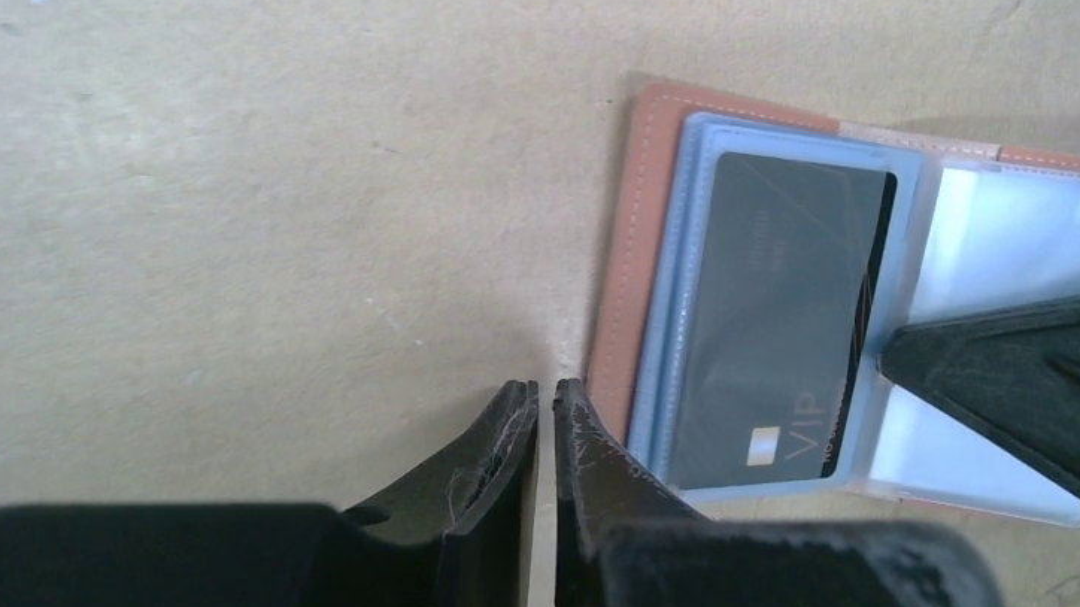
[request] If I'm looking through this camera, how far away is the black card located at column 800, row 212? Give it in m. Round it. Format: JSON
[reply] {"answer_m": 0.16}
